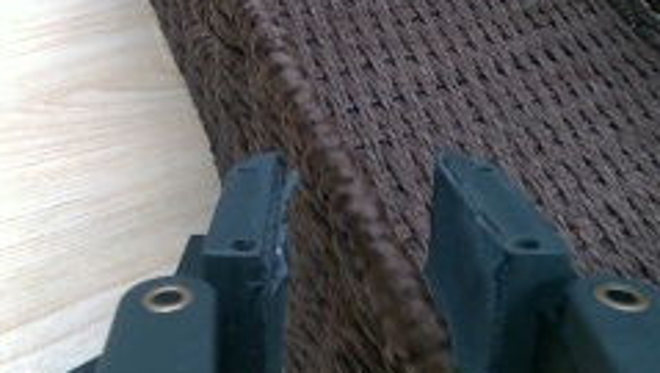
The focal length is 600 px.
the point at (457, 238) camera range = 93 millimetres
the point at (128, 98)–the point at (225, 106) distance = 94 millimetres
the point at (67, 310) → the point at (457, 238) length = 164 millimetres
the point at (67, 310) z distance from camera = 207 millimetres
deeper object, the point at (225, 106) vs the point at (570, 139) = the point at (570, 139)
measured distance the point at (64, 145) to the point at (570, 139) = 222 millimetres
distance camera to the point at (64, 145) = 253 millimetres
